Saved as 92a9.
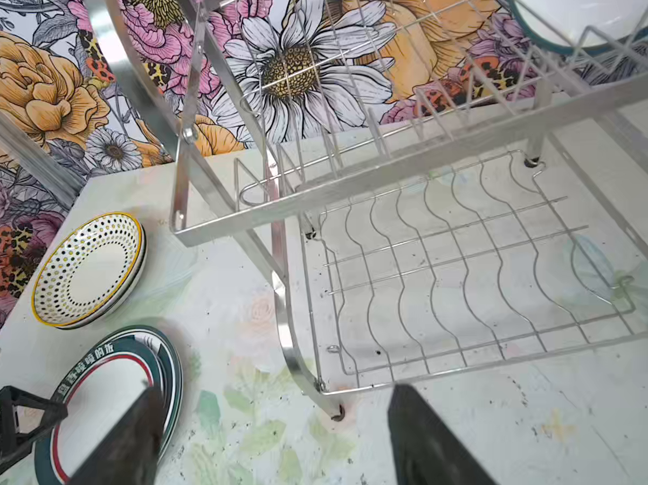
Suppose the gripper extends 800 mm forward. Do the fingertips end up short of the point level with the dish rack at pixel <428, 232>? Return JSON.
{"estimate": false}

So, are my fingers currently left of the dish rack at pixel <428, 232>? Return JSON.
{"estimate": true}

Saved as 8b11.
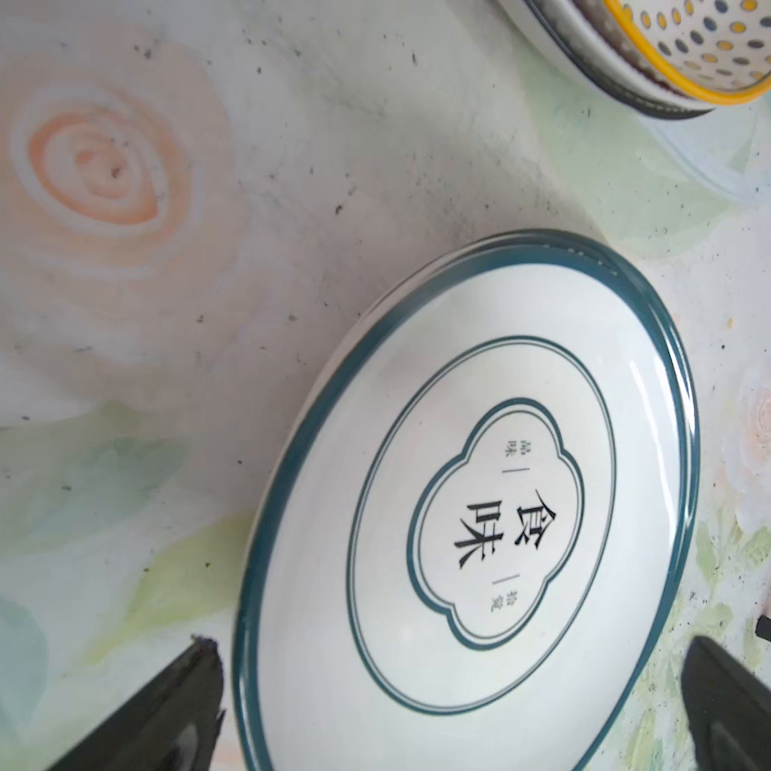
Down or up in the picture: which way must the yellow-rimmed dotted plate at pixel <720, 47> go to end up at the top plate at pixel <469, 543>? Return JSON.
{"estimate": "down"}

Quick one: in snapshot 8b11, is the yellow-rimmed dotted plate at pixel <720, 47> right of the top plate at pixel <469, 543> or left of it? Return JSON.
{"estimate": "right"}

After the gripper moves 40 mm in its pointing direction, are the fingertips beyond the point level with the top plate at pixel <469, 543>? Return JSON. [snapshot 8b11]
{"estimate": false}

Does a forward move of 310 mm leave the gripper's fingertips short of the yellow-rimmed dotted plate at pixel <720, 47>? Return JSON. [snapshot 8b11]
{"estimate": false}

